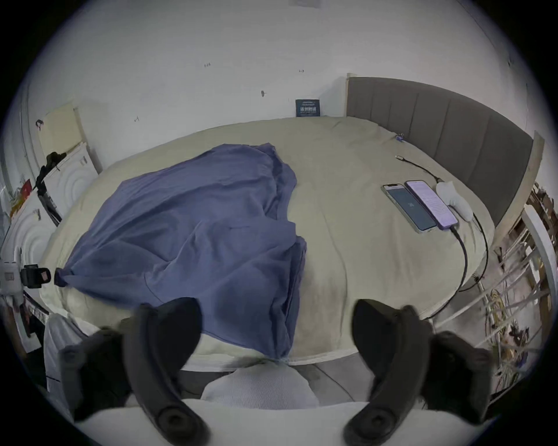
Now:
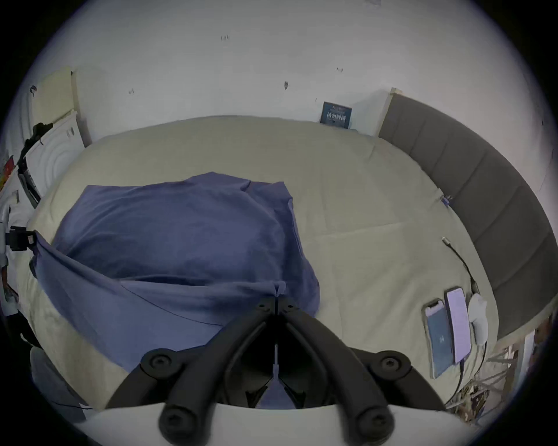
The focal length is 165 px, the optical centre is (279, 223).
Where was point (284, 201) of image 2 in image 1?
[270, 148]
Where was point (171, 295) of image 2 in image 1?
[208, 188]
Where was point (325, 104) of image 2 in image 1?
[297, 101]
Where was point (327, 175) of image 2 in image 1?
[298, 138]
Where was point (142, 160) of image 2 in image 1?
[166, 158]
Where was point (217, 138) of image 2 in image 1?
[220, 137]
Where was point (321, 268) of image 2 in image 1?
[295, 169]
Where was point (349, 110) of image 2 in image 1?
[317, 101]
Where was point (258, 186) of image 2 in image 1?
[253, 144]
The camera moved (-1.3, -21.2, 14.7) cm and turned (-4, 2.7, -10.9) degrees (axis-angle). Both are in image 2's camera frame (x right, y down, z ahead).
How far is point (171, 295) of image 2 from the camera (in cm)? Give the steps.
Match in image 1: (208, 188)
Lens distortion: too large to triangulate
Estimated depth ≈ 16.2 cm
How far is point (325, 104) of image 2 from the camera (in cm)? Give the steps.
Match in image 1: (297, 101)
Lens distortion: too large to triangulate
Estimated depth ≈ 74.0 cm
